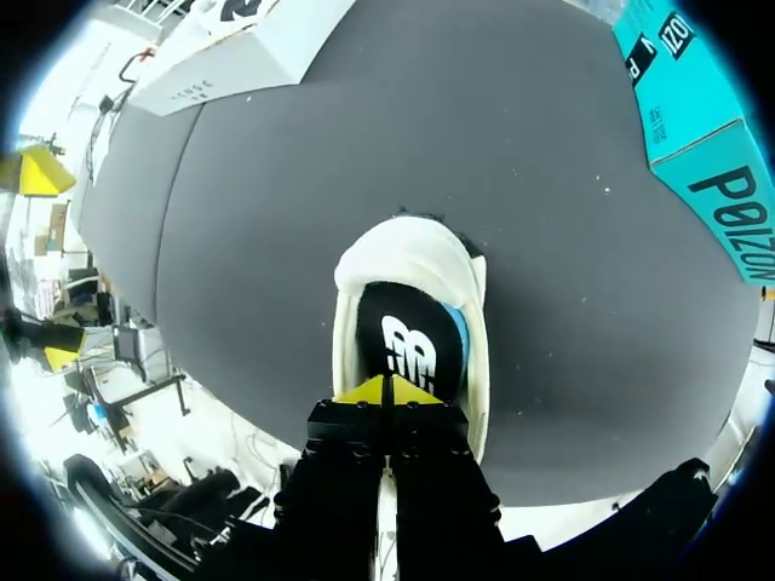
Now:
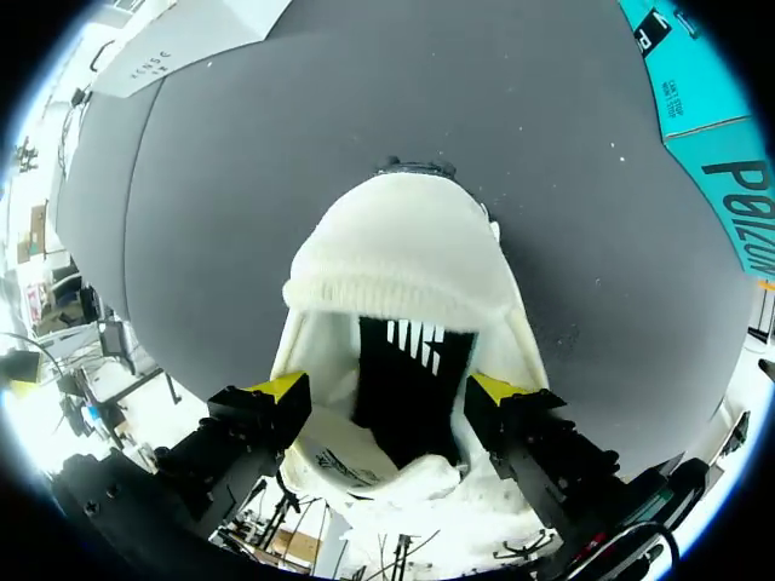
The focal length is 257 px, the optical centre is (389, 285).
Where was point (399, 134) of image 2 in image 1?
[408, 186]
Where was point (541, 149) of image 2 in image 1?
[527, 193]
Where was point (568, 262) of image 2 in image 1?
[552, 288]
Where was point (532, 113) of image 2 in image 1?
[520, 161]
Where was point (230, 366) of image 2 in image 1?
[259, 379]
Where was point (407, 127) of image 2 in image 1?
[415, 179]
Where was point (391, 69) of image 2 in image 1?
[402, 127]
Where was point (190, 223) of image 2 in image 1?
[228, 249]
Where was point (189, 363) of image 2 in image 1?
[221, 371]
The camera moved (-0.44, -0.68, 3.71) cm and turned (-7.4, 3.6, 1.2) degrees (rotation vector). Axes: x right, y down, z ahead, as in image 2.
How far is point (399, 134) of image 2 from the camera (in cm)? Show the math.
In image 1: (408, 186)
Lens distortion: too large to triangulate
Estimated depth ≈ 14.3 cm
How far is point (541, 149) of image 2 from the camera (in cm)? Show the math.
In image 1: (527, 193)
Lens distortion: too large to triangulate
Estimated depth ≈ 13.1 cm
